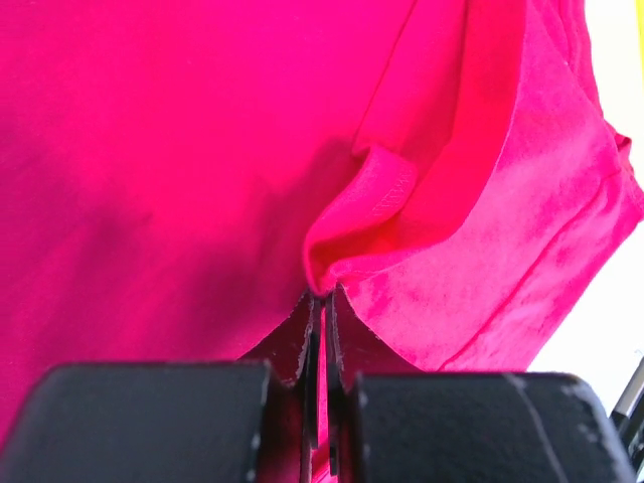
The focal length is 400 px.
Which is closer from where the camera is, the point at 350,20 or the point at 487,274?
the point at 350,20

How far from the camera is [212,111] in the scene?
0.118 m

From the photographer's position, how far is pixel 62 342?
0.349 feet

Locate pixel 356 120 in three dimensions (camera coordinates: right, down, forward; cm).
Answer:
(1.1, -4.7, 15.0)

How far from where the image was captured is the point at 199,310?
0.424 ft

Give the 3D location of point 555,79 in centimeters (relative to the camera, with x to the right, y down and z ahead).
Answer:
(12.0, -8.6, 20.5)

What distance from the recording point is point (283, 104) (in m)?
0.131

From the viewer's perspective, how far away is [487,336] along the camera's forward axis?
219 millimetres

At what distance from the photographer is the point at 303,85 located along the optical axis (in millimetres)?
133

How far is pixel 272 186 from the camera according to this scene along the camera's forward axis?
135 millimetres

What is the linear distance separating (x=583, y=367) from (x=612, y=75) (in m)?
0.217

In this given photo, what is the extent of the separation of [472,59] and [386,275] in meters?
0.100

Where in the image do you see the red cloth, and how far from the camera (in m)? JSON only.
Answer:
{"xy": [343, 247], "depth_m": 0.151}

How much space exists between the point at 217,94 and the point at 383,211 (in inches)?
2.97

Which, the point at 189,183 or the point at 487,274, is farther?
the point at 487,274

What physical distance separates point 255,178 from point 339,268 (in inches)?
1.74

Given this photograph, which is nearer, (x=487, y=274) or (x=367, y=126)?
(x=367, y=126)

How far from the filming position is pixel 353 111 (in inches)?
5.83
